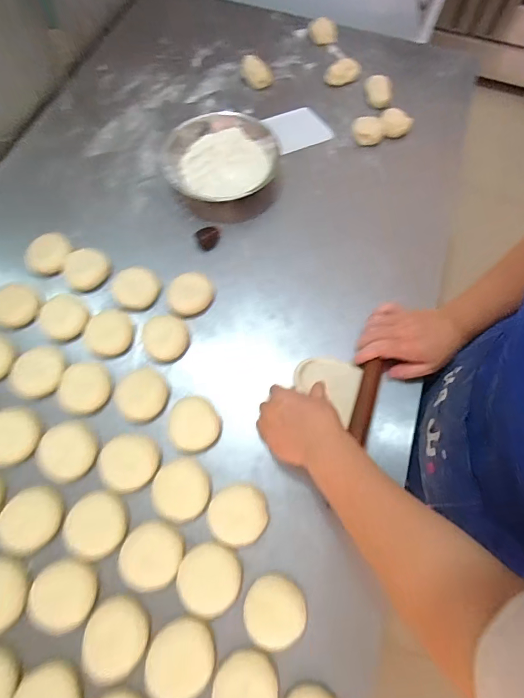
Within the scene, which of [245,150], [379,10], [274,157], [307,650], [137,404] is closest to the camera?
[307,650]

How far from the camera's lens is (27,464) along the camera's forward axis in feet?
1.832

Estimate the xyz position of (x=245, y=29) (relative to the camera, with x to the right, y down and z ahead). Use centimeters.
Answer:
(-3.6, -69.0, 79.3)

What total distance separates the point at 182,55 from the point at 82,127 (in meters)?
0.269

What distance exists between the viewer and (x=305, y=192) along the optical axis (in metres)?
0.684

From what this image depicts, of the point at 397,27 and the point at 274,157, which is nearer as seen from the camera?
the point at 274,157

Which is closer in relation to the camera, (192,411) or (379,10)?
(192,411)

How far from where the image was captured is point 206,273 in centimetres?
61.9

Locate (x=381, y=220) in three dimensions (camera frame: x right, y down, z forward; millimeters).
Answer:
(214, -233, 688)

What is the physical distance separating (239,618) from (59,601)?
0.195m

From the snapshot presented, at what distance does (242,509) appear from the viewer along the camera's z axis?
1.663 ft

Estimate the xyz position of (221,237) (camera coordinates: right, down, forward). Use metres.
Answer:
(-0.064, -0.183, 0.638)

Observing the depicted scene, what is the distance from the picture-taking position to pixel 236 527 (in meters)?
0.504

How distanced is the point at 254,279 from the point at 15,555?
446 mm

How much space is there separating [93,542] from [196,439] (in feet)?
0.506

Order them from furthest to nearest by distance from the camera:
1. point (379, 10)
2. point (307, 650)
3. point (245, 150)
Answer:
1. point (379, 10)
2. point (245, 150)
3. point (307, 650)

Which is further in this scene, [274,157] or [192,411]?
[274,157]

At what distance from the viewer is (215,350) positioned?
0.602 m

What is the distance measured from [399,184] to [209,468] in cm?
57.0

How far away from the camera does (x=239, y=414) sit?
1.893 ft

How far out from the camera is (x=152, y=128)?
0.739 meters

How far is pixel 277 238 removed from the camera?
2.180 feet

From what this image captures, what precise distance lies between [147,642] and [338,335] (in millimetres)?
437
